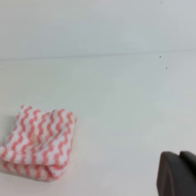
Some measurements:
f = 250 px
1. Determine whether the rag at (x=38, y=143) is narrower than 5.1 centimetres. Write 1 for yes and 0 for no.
0
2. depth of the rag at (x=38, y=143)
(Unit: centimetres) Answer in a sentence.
The rag at (x=38, y=143) sits 33.0 centimetres from the camera.
